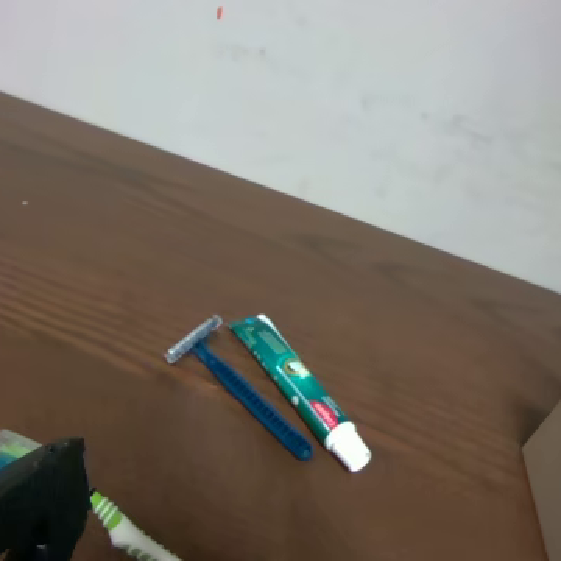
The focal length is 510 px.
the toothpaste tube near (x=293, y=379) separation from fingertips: 9.5 inches.
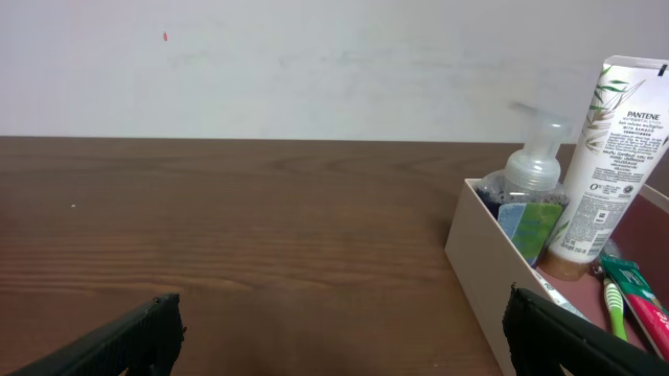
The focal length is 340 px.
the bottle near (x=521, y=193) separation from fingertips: 9.9 inches.
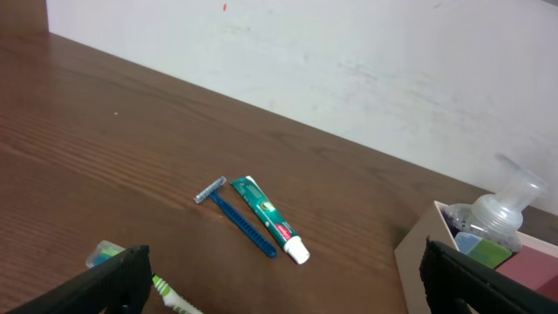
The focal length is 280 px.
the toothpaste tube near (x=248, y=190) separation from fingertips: 10.6 inches.
